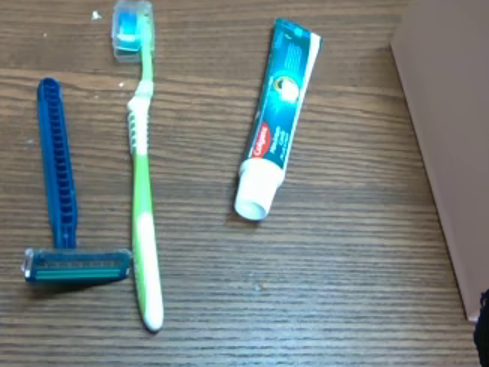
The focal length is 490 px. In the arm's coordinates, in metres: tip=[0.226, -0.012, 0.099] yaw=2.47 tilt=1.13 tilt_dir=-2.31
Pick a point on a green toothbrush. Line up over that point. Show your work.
Green toothbrush: at (135, 45)
Going straight down, the gripper lands: below the picture
Error right in the picture ≈ -0.047 m
Error up in the picture ≈ 0.180 m
Picture right, in the arm's axes = (cos(yaw), sin(yaw)) = (cos(2.47), sin(2.47)) = (-0.783, 0.622)
Picture up, in the arm's axes = (-sin(yaw), cos(yaw)) = (-0.622, -0.783)
Move = error right * picture right + error up * picture up = -0.047 * (-0.783, 0.622) + 0.180 * (-0.622, -0.783) = (-0.075, -0.170) m
New position = tip + move = (0.226, -0.012) + (-0.075, -0.170) = (0.151, -0.182) m
Length of the move = sqrt((-0.075)^2 + (-0.170)^2) = 0.186 m
Lined up before moving (within 0.02 m)? 0.186 >= 0.02, so no
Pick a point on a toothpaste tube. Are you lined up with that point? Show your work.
Toothpaste tube: at (294, 48)
Going straight down, the gripper lands: below the picture
Error right in the picture ≈ 0.045 m
Error up in the picture ≈ 0.189 m
Picture right, in the arm's axes = (cos(yaw), sin(yaw)) = (cos(2.47), sin(2.47)) = (-0.783, 0.622)
Picture up, in the arm's axes = (-sin(yaw), cos(yaw)) = (-0.622, -0.783)
Move = error right * picture right + error up * picture up = 0.045 * (-0.783, 0.622) + 0.189 * (-0.622, -0.783) = (-0.153, -0.120) m
New position = tip + move = (0.226, -0.012) + (-0.153, -0.120) = (0.073, -0.132) m
Length of the move = sqrt((-0.153)^2 + (-0.120)^2) = 0.194 m
Lined up (within 0.02 m)? 0.194 >= 0.02, so no
